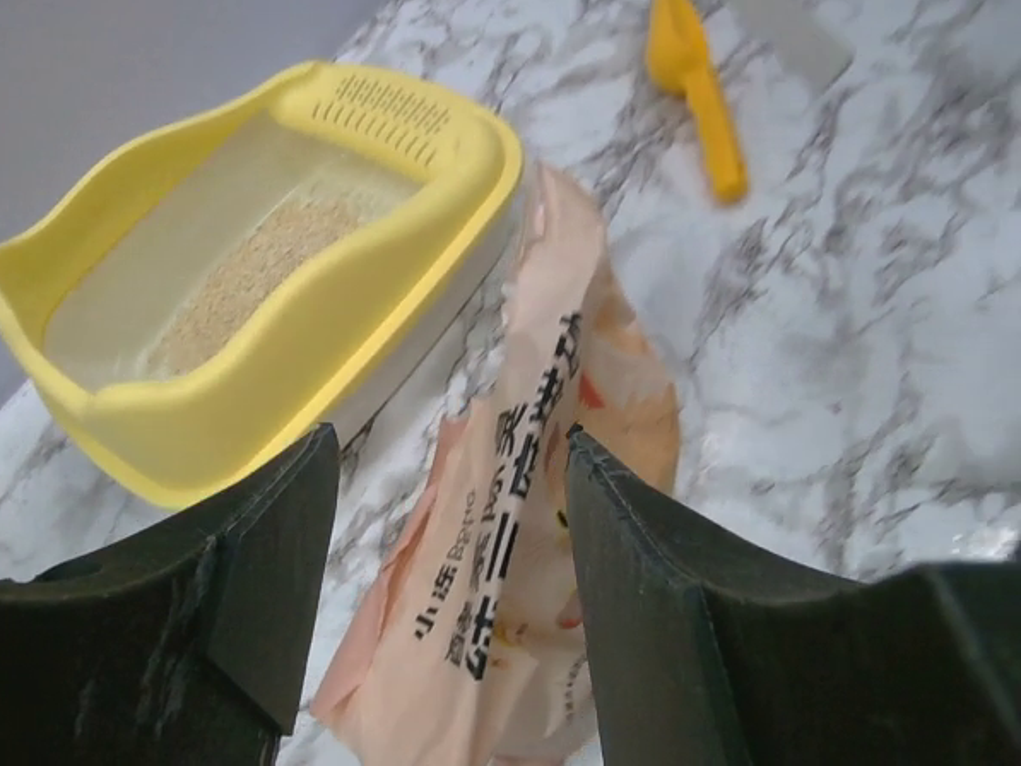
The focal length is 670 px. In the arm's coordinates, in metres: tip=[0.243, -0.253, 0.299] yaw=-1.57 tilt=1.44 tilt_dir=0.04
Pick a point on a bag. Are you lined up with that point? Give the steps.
Bag: at (460, 662)
Where the gripper would land if lowered straight down: (568, 613)
Gap right in the picture ≈ -0.030 m
Gap up in the picture ≈ -0.028 m
Picture right, in the arm's axes = (cos(yaw), sin(yaw)) = (cos(-1.57), sin(-1.57)) = (0.001, -1.000)
Picture up, in the arm's axes = (-sin(yaw), cos(yaw)) = (1.000, 0.001)
Move = gap right × picture right + gap up × picture up = -0.030 × (0.001, -1.000) + (-0.028) × (1.000, 0.001) = (-0.028, 0.030) m
Goal = tip + move = (0.243, -0.253) + (-0.028, 0.030) = (0.215, -0.223) m
Length of the move = √((-0.028)² + 0.030²) = 0.041 m
Lined up (within 0.02 m)? 0.041 ≥ 0.02, so no
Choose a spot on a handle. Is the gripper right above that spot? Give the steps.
Handle: at (722, 158)
Where the gripper would land if lowered straight down: (568, 613)
Gap right in the picture ≈ 0.127 m
Gap up in the picture ≈ 0.324 m
Picture right, in the arm's axes = (cos(yaw), sin(yaw)) = (cos(-1.57), sin(-1.57)) = (0.001, -1.000)
Picture up, in the arm's axes = (-sin(yaw), cos(yaw)) = (1.000, 0.001)
Move = gap right × picture right + gap up × picture up = 0.127 × (0.001, -1.000) + 0.324 × (1.000, 0.001) = (0.324, -0.127) m
Goal = tip + move = (0.243, -0.253) + (0.324, -0.127) = (0.567, -0.380) m
Length of the move = √(0.324² + (-0.127)²) = 0.348 m
Lined up (within 0.02 m)? 0.348 ≥ 0.02, so no
